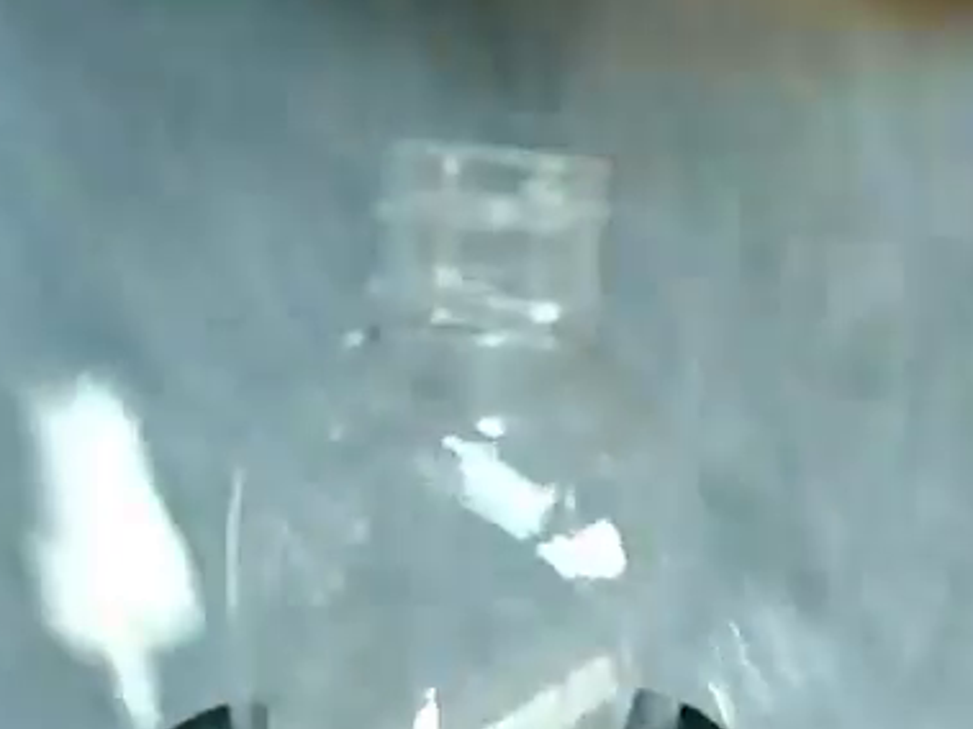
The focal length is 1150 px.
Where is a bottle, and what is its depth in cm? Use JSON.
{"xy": [530, 509], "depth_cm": 17.7}
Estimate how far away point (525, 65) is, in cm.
17.4
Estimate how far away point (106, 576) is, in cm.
19.8
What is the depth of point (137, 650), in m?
0.203
